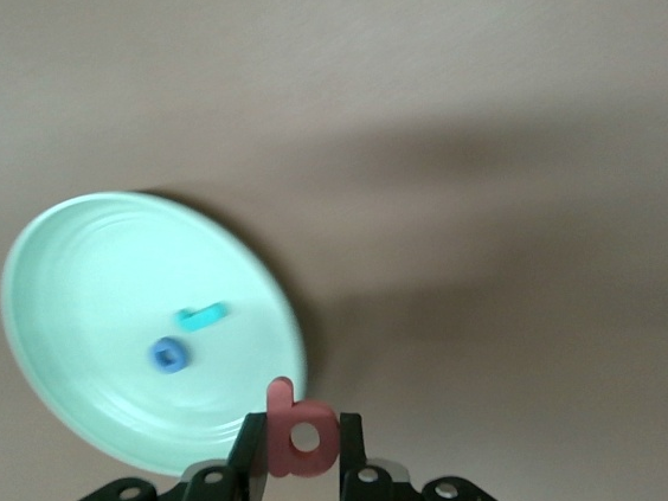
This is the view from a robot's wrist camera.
### Please determine how far apart pixel (104, 17) and pixel (635, 448) are.
1. 381mm 2. 544mm
1

### Pixel (248, 390) is less than 160mm from camera, true?
1. No 2. Yes
1

### Who is nearer to the camera, pixel (511, 75) or pixel (635, 448)?
1. pixel (635, 448) 2. pixel (511, 75)
2

### Which is nearest the camera out of pixel (361, 411) and pixel (104, 17)?
1. pixel (361, 411) 2. pixel (104, 17)
2

### please estimate depth for pixel (374, 339)
1. 1621mm 2. 896mm 3. 495mm 4. 274mm
4

